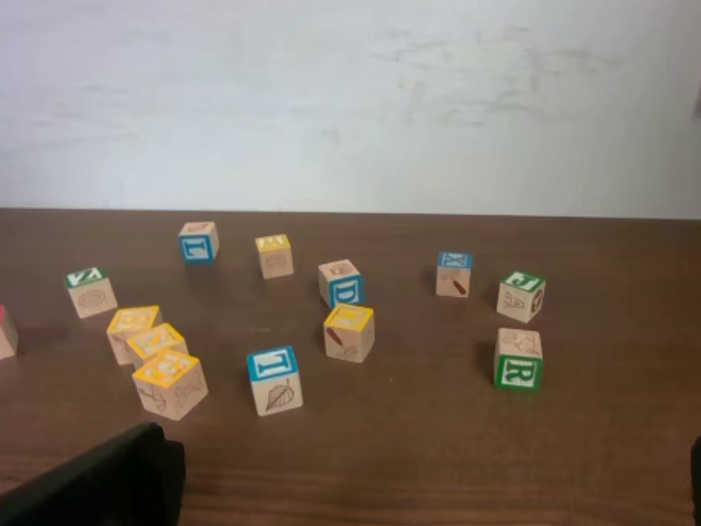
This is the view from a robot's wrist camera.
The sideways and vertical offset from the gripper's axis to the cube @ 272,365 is 93mm left and 118mm down.
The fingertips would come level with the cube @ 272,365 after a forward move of 197mm.
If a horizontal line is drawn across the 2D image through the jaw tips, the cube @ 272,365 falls above it.
